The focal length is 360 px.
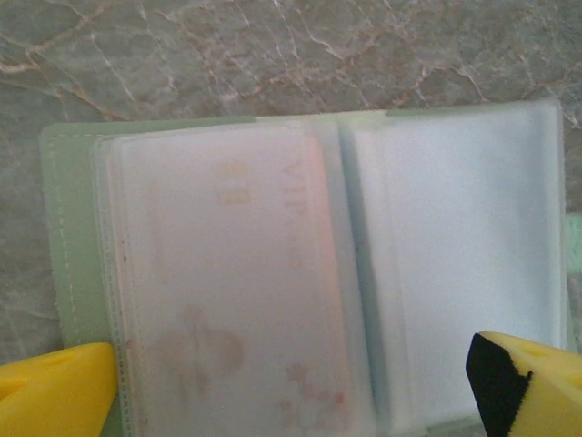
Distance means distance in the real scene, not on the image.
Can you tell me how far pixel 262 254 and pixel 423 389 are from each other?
67 millimetres

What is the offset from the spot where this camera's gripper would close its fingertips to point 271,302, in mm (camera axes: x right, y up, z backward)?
(-6, 11, -9)

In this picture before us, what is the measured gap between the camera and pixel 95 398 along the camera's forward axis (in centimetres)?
8.6

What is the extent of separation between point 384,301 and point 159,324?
0.067 meters

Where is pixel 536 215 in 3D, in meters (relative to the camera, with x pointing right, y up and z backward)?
(0.089, 0.001, -0.127)

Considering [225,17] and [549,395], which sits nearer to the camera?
[549,395]

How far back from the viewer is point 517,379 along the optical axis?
2.90 inches

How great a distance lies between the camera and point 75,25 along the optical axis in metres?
0.106

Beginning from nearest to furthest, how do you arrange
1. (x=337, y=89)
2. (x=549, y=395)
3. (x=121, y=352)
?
(x=549, y=395), (x=121, y=352), (x=337, y=89)

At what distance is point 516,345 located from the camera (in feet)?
0.263

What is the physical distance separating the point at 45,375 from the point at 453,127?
13.3 centimetres

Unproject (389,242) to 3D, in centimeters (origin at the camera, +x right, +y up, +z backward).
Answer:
(3.3, -0.7, -11.3)

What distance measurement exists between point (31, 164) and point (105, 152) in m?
0.020

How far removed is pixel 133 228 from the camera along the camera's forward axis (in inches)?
3.84

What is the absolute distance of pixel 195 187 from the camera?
3.95 inches

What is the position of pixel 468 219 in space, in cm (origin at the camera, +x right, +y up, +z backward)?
(6.1, 0.0, -11.9)

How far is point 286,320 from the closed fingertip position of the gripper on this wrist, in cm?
1.1

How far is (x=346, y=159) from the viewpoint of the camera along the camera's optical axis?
0.113 meters

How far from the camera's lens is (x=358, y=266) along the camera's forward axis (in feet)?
0.364

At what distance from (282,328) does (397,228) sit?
4.8cm

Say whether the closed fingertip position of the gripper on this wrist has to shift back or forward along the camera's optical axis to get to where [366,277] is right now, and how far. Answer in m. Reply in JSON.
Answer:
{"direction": "forward", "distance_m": 0.018}

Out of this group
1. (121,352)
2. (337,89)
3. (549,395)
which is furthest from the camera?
(337,89)

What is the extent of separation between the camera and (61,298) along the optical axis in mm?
99

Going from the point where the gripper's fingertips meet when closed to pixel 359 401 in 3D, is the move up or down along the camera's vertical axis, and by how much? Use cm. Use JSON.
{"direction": "down", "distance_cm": 2.0}

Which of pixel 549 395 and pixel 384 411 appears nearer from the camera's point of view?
pixel 549 395
